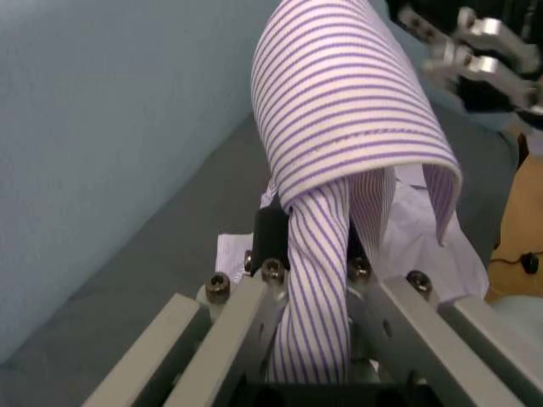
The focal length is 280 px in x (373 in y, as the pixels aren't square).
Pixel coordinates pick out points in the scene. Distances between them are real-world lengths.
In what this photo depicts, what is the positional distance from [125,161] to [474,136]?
2.639ft

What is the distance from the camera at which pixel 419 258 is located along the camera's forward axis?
47.2 centimetres

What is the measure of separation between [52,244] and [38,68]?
0.224 meters

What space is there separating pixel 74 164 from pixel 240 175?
32.5 centimetres

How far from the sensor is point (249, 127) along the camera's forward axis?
2.485 ft

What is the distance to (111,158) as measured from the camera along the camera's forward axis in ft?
1.711

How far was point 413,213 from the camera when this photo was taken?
525 mm

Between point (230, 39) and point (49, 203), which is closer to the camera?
point (49, 203)

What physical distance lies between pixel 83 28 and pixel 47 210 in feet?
0.766

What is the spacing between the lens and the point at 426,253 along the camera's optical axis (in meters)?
0.477

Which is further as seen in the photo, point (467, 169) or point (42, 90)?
point (467, 169)

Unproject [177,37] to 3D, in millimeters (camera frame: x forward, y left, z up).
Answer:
(554, 184, 255)

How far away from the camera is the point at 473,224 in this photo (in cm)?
53.4

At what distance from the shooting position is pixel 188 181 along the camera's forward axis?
2.164 feet

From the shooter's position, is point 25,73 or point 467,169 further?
point 467,169

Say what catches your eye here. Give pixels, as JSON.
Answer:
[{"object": "shirt", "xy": [338, 109]}]

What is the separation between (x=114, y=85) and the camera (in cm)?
48.6

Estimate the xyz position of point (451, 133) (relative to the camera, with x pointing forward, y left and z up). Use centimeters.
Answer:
(67.5, -45.3, 13.4)
